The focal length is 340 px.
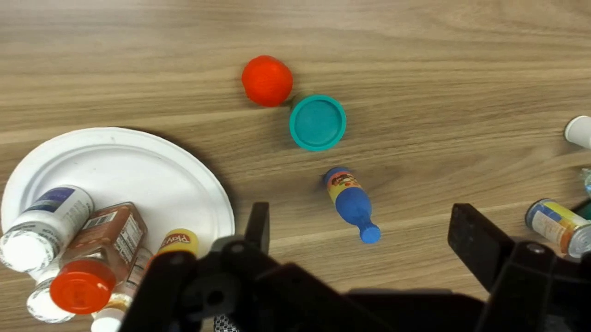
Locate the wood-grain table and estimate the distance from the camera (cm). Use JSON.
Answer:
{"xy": [263, 172], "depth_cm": 36.6}

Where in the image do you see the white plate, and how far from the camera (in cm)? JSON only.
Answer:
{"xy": [152, 166], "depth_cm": 34.1}

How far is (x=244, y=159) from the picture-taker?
357 millimetres

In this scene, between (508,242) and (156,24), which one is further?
(156,24)

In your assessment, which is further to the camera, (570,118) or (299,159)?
(570,118)

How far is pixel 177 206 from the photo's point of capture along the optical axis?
364 millimetres

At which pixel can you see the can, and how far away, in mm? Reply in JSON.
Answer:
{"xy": [558, 227], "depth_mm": 387}

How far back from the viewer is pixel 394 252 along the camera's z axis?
0.44 metres

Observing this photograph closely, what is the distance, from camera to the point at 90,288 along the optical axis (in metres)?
0.27

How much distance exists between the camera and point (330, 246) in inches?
16.48

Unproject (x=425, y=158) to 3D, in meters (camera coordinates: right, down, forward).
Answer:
(0.146, -0.011, 0.389)

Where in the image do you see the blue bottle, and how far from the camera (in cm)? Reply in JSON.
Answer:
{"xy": [351, 201], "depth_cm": 31.3}

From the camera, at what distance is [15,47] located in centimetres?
28.7

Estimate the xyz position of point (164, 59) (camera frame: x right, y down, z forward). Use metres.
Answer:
(-0.121, -0.099, 0.308)

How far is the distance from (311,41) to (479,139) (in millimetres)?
223

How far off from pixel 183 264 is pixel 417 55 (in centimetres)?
31.6

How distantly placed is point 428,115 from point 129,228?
32.9cm

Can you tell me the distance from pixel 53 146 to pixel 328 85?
26.1 centimetres

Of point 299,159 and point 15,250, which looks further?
point 299,159

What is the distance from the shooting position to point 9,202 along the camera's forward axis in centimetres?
31.7

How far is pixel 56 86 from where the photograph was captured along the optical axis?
304 millimetres
